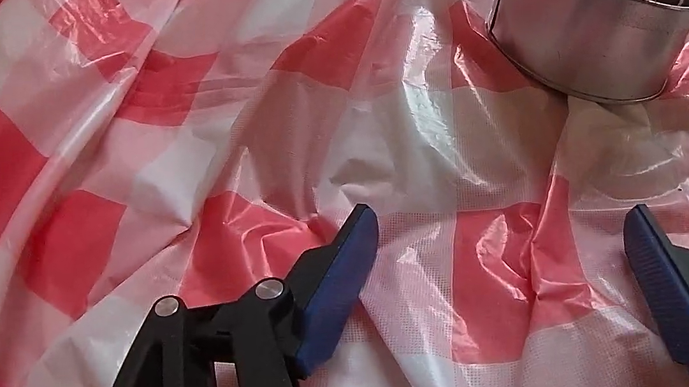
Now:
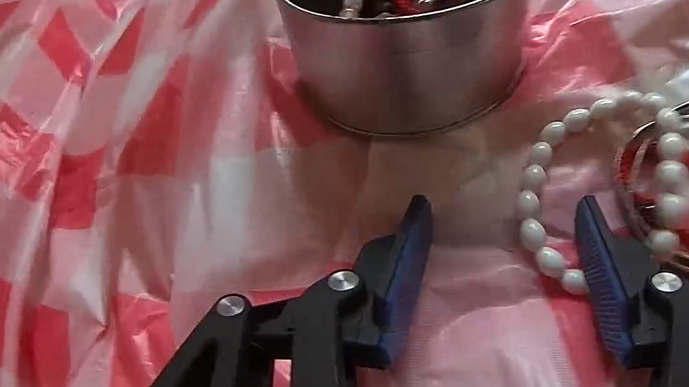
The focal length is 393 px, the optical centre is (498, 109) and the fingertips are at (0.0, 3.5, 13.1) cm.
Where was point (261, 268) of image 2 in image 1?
[462, 188]
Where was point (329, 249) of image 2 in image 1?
[540, 176]
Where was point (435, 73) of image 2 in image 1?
[635, 55]
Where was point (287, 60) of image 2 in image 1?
[479, 20]
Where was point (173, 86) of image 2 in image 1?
[362, 8]
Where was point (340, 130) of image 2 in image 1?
[538, 83]
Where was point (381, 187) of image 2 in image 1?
[582, 134]
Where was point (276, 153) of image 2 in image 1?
[474, 92]
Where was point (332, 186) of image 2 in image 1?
[538, 125]
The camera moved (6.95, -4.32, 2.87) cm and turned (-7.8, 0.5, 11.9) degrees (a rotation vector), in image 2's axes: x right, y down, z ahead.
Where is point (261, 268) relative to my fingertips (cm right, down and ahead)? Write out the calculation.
Same point in image 1: (462, 188)
Lens distortion: too large to triangulate
Depth by eye: about 10.8 cm
Right of the camera: about -8.1 cm
Down from the camera: about 5.4 cm
From the fingertips = (right, down, depth) - fingertips = (-8.1, 5.4, 10.8) - (0.0, 3.5, 13.1) = (-8.1, 1.9, -2.3) cm
Between the fingers? no
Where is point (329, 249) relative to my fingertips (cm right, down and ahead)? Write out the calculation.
Same point in image 1: (540, 176)
Lens distortion: too large to triangulate
Depth by eye: about 11.2 cm
Right of the camera: about -5.4 cm
Down from the camera: about 4.5 cm
From the fingertips = (right, down, depth) - fingertips = (-5.4, 4.5, 11.2) - (0.0, 3.5, 13.1) = (-5.4, 1.0, -1.9) cm
Between the fingers? no
